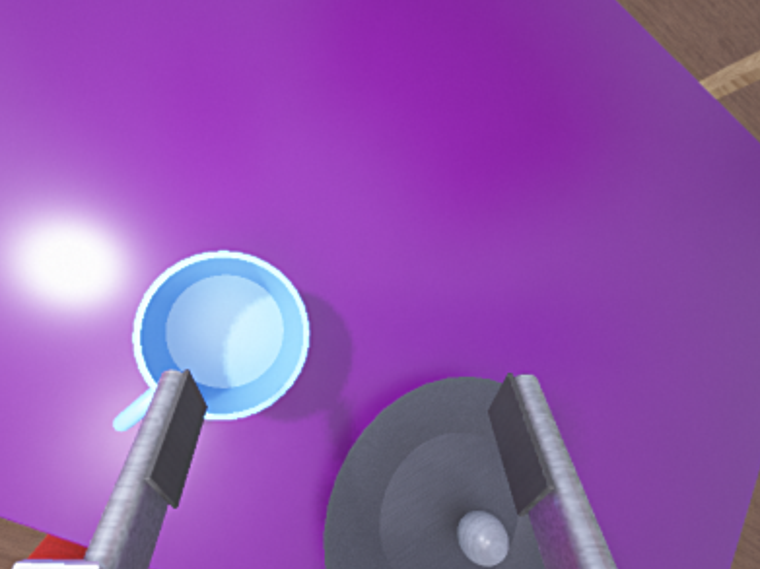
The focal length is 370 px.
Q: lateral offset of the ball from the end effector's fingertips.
right by 11.4 cm
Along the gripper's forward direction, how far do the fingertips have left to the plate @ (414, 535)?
1.9 cm
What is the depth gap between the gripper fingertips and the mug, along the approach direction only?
11.1 cm
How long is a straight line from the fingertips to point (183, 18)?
31.8 cm
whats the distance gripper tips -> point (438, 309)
22.9 cm
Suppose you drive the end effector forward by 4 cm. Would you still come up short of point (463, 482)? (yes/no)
yes
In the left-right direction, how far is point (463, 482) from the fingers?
right by 11.0 cm
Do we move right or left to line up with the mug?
left
